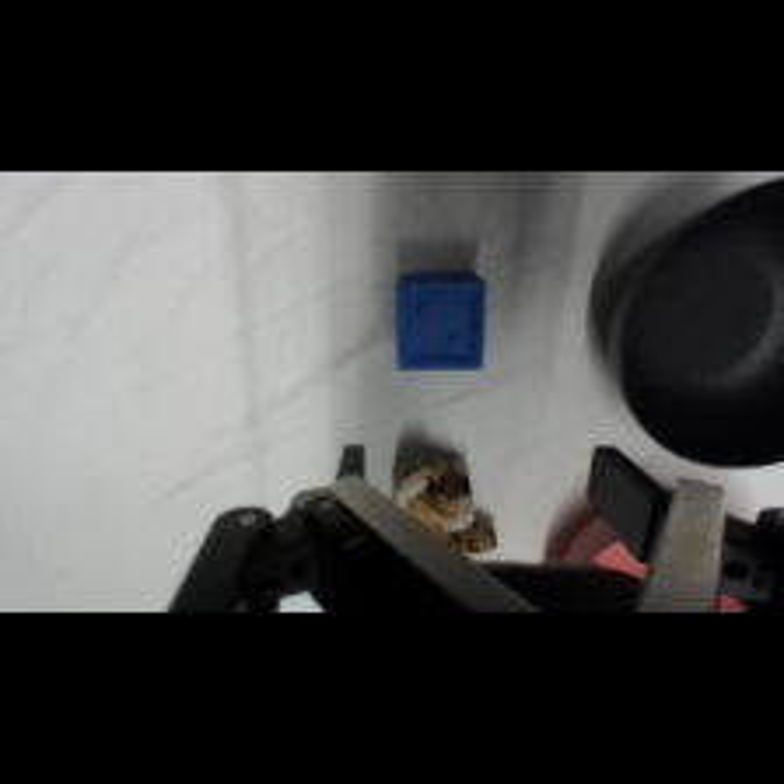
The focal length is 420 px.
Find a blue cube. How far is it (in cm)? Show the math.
Position in the image: (439, 316)
Edge pixels: (442, 274), (442, 369)
Size in the image = 369 − 274 = 95 px
Real size ≈ 6.0 cm
Depth = focal length × real size / size in the image = 420 × 6.0 / 95 = 26.5 cm
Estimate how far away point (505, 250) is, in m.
0.299
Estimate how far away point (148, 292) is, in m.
0.314
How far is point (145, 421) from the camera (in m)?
0.350
